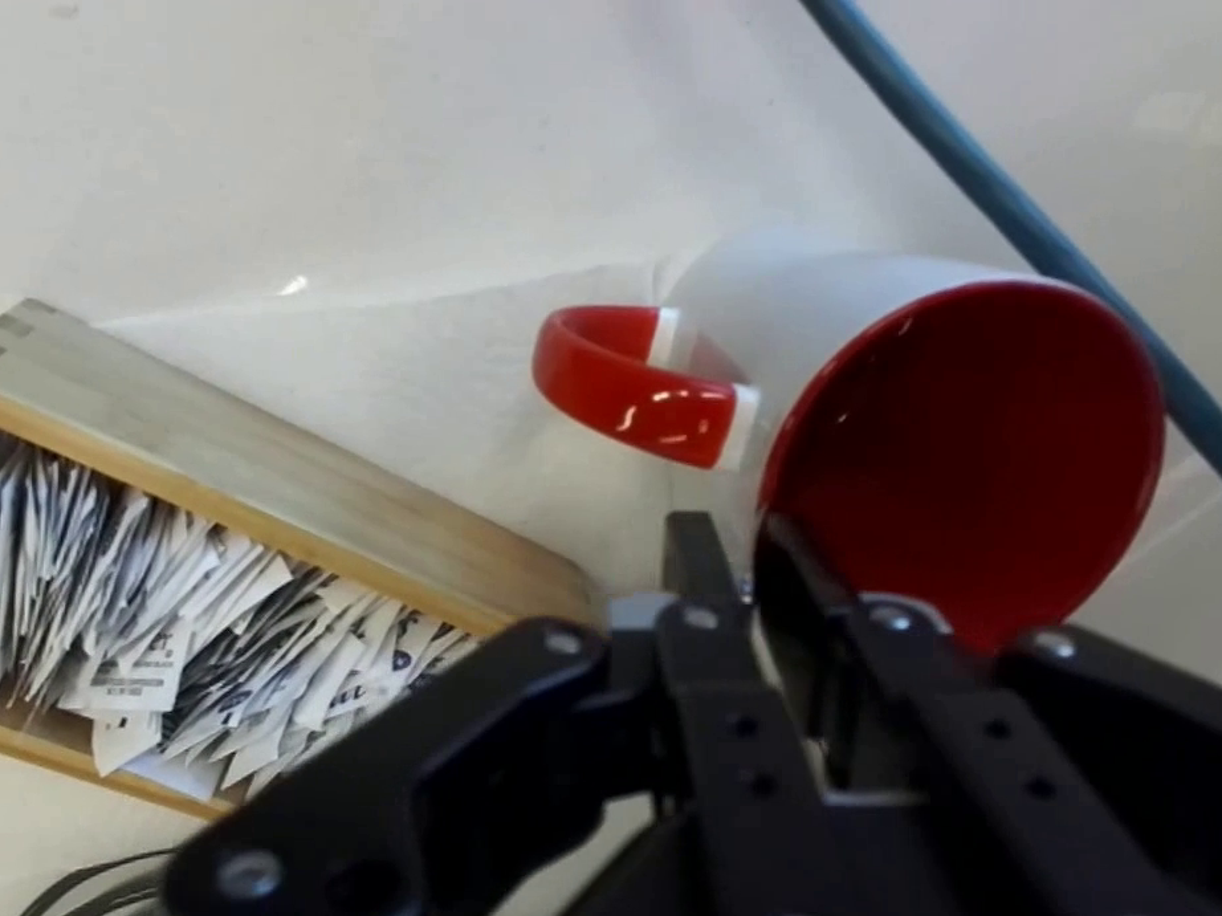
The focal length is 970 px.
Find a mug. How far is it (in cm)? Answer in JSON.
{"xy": [904, 399], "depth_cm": 27.1}
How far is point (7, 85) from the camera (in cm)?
24.1
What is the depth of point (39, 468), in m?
0.220
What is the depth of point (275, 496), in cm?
23.7
